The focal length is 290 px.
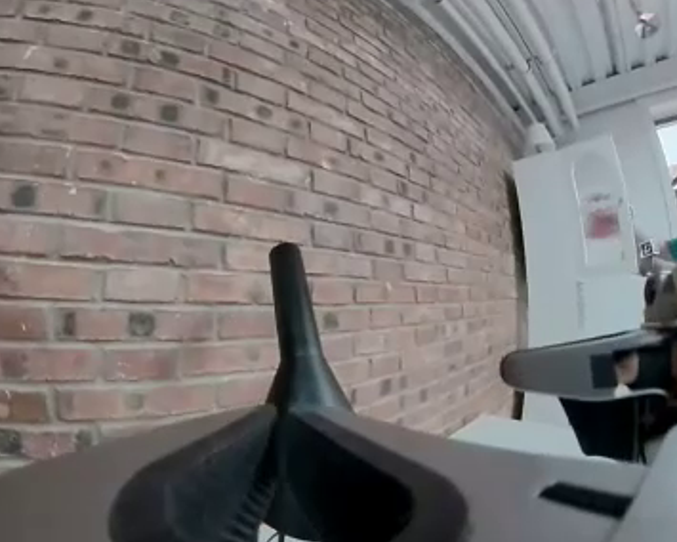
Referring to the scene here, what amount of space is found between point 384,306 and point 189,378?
472mm

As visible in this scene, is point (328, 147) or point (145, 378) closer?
point (145, 378)

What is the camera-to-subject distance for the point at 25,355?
230 millimetres

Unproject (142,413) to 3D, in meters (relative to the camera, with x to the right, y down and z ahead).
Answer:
(-0.278, 0.214, 0.333)

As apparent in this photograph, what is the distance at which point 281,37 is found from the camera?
0.56m

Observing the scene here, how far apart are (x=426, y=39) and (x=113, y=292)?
155.1cm

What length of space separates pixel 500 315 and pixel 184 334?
134.0cm

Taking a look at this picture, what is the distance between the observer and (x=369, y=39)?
80.0 centimetres

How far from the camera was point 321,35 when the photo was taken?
25.64 inches

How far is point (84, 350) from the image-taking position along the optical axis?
0.29 meters

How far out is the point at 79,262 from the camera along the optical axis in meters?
0.29

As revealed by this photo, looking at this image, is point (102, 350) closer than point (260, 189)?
Yes

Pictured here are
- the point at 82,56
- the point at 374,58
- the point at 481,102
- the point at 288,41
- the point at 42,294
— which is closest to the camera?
the point at 42,294

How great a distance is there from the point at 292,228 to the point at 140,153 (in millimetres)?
299

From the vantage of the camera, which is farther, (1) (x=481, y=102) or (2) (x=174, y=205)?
(1) (x=481, y=102)

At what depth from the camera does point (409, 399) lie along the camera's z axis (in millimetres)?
767

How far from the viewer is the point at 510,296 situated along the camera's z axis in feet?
4.64

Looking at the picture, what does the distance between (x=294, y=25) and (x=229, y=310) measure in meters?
0.70

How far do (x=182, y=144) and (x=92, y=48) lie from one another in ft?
0.78

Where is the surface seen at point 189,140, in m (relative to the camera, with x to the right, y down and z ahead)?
(-0.239, -0.221, 0.409)

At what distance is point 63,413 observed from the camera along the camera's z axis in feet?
0.84

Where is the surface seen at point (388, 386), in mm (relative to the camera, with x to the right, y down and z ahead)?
(130, 287, 706)

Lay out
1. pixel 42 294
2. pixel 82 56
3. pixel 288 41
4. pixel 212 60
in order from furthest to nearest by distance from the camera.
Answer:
pixel 288 41, pixel 212 60, pixel 82 56, pixel 42 294
